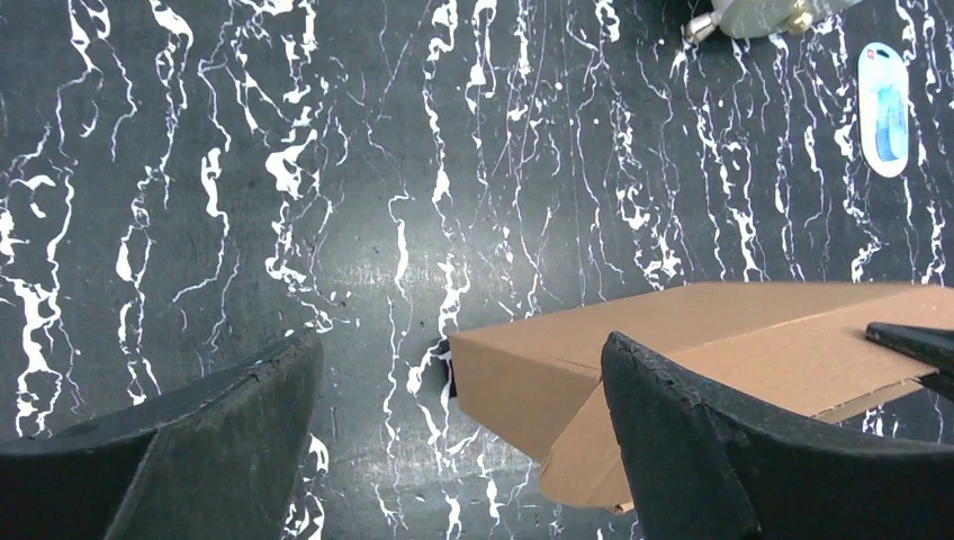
Input: Tool tip moves 7 cm along its heading. Still short of the cardboard at x=770, y=336 afterwards? Return a boolean.
Output: False
Input: Where's the cardboard at x=770, y=336 relative to the claw, left or right?
Output: right
